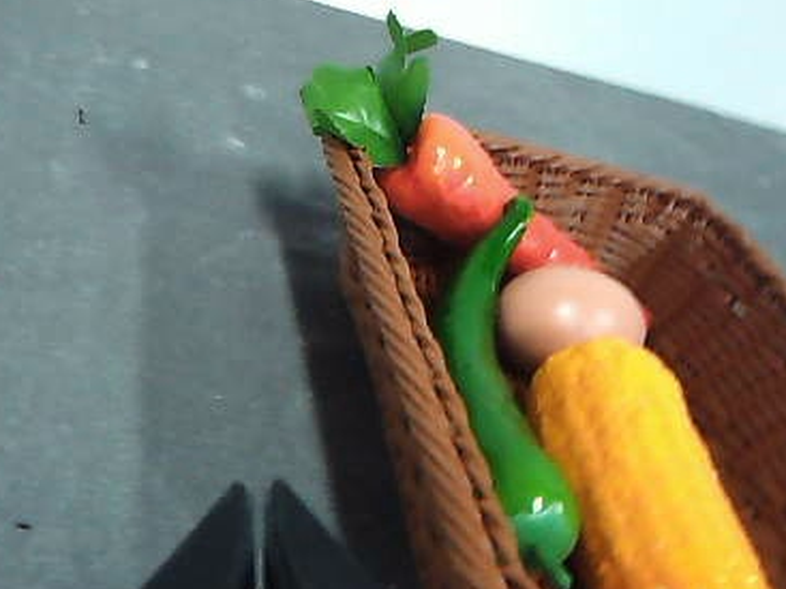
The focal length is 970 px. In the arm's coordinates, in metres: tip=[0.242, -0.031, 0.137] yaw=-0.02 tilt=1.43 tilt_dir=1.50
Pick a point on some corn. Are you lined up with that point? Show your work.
Corn: pixel (671, 551)
Where the gripper would land, going straight down: below the image
Gap right in the image ≈ 0.133 m
Gap up in the image ≈ 0.097 m
Image right, in the arm's axes = (cos(yaw), sin(yaw)) = (cos(-0.02), sin(-0.02)) = (1.000, -0.020)
Image up, in the arm's axes = (-sin(yaw), cos(yaw)) = (0.020, 1.000)
Move = gap right · image right + gap up · image up = 0.133 · (1.000, -0.020) + 0.097 · (0.020, 1.000) = (0.135, 0.094) m
Target = tip + move = (0.242, -0.031) + (0.135, 0.094) = (0.377, 0.063) m
Distance to move = √(0.135² + 0.094²) = 0.165 m
Lined up (within 0.02 m)? 0.165 ≥ 0.02, so no
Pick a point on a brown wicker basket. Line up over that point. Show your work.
Brown wicker basket: pixel (416, 403)
Where the gripper would land, going straight down: below the image
Gap right in the image ≈ 0.060 m
Gap up in the image ≈ 0.116 m
Image right, in the arm's axes = (cos(yaw), sin(yaw)) = (cos(-0.02), sin(-0.02)) = (1.000, -0.020)
Image up, in the arm's axes = (-sin(yaw), cos(yaw)) = (0.020, 1.000)
Move = gap right · image right + gap up · image up = 0.060 · (1.000, -0.020) + 0.116 · (0.020, 1.000) = (0.062, 0.115) m
Target = tip + move = (0.242, -0.031) + (0.062, 0.115) = (0.304, 0.084) m
Distance to move = √(0.062² + 0.115²) = 0.131 m
Lined up to begin with (within 0.02 m)? 0.131 ≥ 0.02, so no
